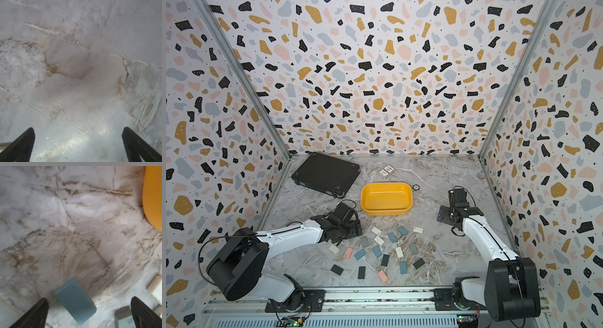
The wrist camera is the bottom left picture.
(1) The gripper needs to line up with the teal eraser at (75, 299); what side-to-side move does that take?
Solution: 15 mm left
